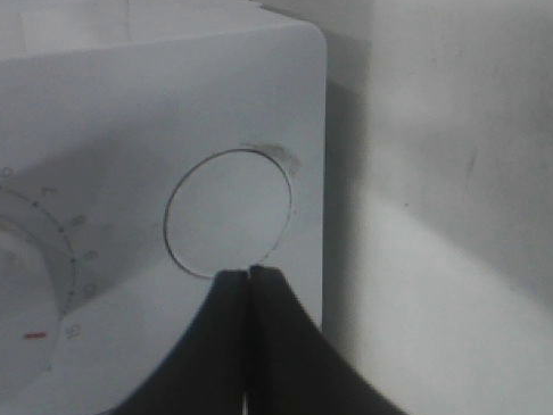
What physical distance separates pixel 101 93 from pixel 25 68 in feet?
0.052

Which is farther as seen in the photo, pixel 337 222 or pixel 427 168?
pixel 337 222

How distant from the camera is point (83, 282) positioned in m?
0.134

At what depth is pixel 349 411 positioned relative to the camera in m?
0.071

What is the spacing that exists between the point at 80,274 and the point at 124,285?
0.039 ft

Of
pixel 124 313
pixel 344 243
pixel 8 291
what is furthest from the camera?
pixel 344 243

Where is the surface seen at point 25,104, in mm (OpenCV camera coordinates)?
(-52, -21, 114)

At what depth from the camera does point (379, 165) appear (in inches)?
6.07

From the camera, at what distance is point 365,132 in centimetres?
15.6

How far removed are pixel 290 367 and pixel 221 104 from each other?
0.237 ft

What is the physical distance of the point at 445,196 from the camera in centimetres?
13.5

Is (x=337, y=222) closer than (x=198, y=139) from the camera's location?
No

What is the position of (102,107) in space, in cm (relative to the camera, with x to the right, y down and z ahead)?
(-3.8, -2.2, 12.1)

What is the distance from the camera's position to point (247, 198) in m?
0.148

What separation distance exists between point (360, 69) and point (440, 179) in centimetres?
3.8

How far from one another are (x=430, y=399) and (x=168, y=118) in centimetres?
10.1

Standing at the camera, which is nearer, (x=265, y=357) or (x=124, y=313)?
(x=265, y=357)

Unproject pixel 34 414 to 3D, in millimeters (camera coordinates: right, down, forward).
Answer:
(-59, 50, 141)

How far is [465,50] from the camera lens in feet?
0.388

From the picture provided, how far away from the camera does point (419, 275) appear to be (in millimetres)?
151

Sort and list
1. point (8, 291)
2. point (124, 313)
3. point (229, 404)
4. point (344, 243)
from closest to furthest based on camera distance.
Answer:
point (229, 404), point (8, 291), point (124, 313), point (344, 243)

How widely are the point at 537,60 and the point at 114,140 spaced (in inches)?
3.41

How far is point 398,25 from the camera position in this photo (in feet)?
0.439
